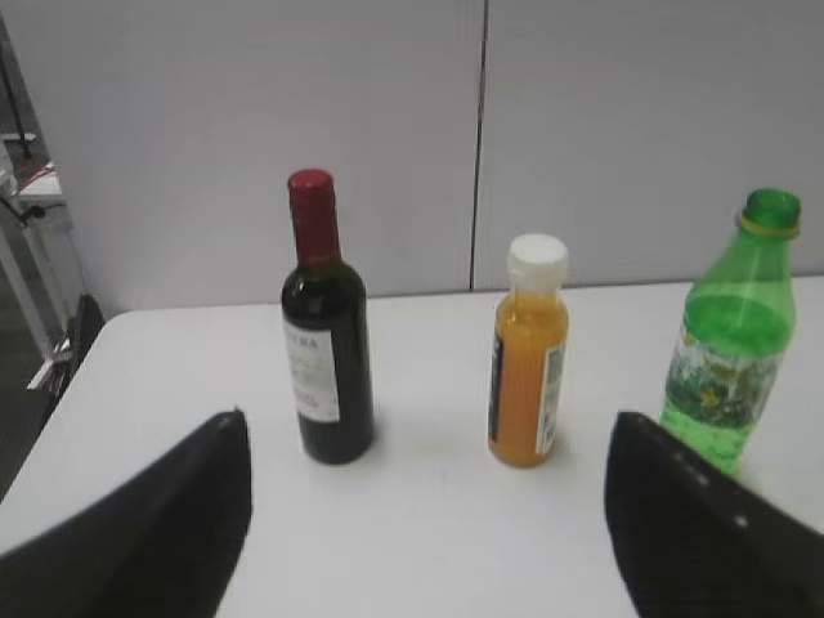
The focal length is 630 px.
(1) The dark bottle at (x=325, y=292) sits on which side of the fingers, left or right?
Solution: Left.
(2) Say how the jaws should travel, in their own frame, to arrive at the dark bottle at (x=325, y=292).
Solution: 6.6 centimetres left / 7.8 centimetres down / 29.9 centimetres forward.
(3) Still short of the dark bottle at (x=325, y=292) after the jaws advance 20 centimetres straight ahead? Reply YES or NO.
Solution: YES.
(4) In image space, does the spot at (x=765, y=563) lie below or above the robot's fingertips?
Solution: Below.
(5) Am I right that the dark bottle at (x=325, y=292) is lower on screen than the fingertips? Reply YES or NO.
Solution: NO.
